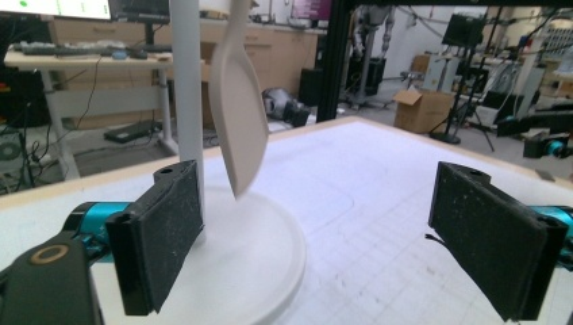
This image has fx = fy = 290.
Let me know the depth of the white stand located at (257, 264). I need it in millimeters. ~259 mm
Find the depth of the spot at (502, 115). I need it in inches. ~122.3 in
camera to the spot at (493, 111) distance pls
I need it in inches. ~121.1 in
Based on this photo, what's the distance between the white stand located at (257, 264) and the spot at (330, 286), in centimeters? ~6.7 cm
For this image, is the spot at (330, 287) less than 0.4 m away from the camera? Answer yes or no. yes
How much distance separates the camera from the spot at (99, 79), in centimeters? ~211.0 cm
